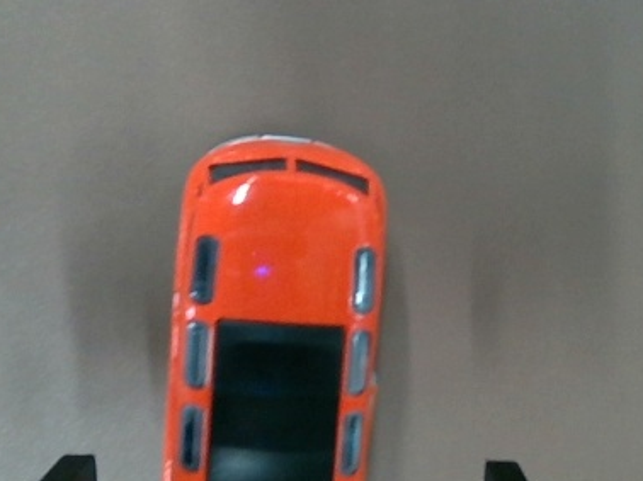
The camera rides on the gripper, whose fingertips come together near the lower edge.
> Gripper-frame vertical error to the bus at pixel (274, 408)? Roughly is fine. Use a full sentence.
For the arm to point straight at the bus at pixel (274, 408), its up/down shift in the gripper's own frame is 2 centimeters up.
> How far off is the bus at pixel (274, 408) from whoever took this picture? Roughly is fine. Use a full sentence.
The camera sees the bus at pixel (274, 408) at a depth of 16 centimeters.
